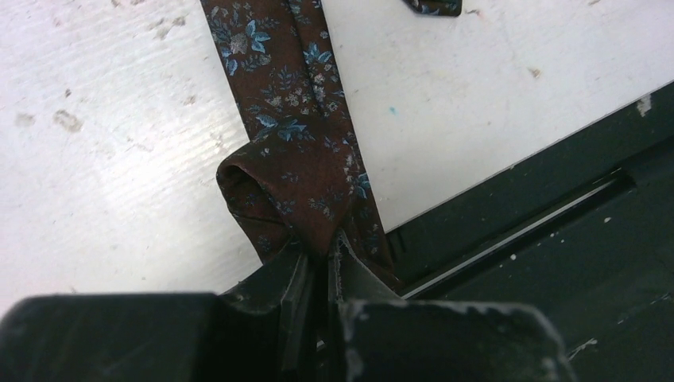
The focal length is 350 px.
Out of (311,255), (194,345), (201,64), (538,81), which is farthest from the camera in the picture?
(538,81)

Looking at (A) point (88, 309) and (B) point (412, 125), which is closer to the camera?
(A) point (88, 309)

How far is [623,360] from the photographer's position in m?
0.183

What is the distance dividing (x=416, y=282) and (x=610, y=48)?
0.524ft

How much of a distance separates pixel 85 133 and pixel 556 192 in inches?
8.97

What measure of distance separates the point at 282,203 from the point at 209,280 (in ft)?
0.217

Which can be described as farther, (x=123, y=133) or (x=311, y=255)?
(x=123, y=133)

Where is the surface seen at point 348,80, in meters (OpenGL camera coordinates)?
(0.006, 0.054, -0.161)

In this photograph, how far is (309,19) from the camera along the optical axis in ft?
0.493

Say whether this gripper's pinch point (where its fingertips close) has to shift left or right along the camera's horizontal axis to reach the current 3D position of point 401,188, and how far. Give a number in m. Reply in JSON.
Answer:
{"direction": "right", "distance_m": 0.037}

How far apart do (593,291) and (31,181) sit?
0.275 metres

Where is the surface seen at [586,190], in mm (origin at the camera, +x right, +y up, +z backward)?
(136, 3, -184)

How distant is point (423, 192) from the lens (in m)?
0.168

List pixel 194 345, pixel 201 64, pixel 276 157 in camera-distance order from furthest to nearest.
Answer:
1. pixel 201 64
2. pixel 276 157
3. pixel 194 345

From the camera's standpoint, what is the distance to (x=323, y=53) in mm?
152

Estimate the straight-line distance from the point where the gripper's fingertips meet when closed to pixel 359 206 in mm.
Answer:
23

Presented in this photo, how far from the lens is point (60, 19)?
0.144 m

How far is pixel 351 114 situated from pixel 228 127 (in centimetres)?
5.7

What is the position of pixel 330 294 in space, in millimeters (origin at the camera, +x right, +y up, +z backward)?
(-1, -23, -79)

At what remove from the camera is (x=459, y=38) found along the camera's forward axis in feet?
0.551

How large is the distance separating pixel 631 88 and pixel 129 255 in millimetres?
266

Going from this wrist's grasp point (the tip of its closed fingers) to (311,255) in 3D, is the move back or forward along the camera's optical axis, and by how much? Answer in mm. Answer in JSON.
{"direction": "back", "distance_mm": 39}

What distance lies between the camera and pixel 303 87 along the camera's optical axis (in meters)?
0.152

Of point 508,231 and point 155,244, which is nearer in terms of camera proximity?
point 155,244

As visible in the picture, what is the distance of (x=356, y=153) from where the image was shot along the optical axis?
161 millimetres

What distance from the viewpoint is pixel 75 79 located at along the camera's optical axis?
0.478 ft

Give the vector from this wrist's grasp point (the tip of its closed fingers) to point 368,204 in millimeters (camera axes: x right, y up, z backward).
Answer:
(21, 13, -11)
